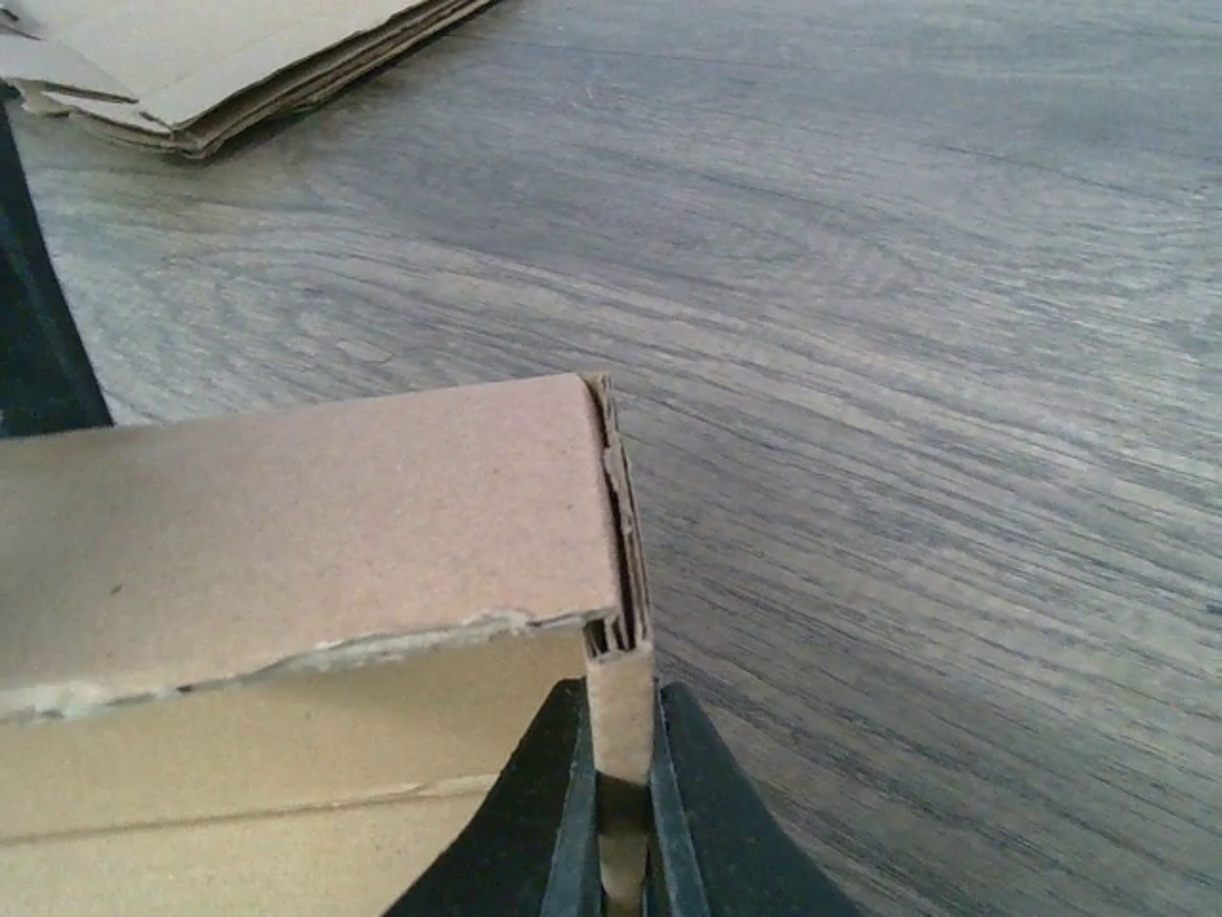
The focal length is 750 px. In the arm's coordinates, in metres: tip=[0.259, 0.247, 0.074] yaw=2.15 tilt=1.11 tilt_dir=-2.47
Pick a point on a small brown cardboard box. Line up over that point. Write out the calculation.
Small brown cardboard box: pixel (291, 629)
Where the gripper would land: (619, 727)
Offset right in the picture ≈ -0.027 m
Offset up in the picture ≈ 0.000 m
Picture right, in the arm's axes = (cos(yaw), sin(yaw)) = (cos(2.15), sin(2.15)) = (-0.547, 0.837)
Picture up, in the arm's axes = (-sin(yaw), cos(yaw)) = (-0.837, -0.547)
Move = offset right × picture right + offset up × picture up = -0.027 × (-0.547, 0.837) + 0.000 × (-0.837, -0.547) = (0.015, -0.023) m
Target = tip + move = (0.259, 0.247) + (0.015, -0.023) = (0.274, 0.224) m
Distance to move = √(0.015² + (-0.023)²) = 0.027 m
Already lined up (within 0.02 m)? 0.027 ≥ 0.02, so no
